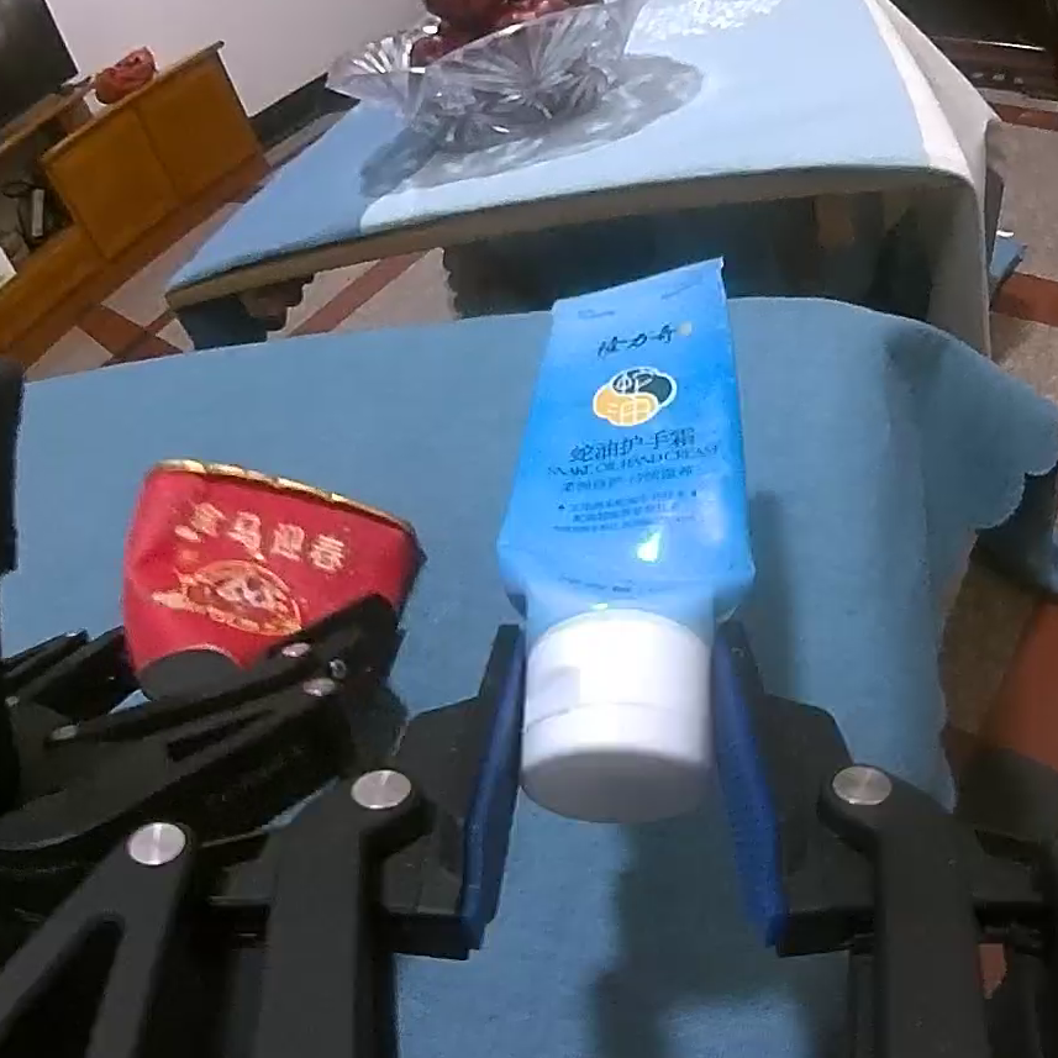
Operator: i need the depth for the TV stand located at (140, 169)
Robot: 222.0 centimeters
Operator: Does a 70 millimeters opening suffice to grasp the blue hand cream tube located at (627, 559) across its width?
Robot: yep
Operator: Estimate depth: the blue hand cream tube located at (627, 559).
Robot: 12.5 centimeters
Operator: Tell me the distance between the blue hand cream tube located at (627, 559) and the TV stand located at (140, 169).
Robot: 290.9 centimeters
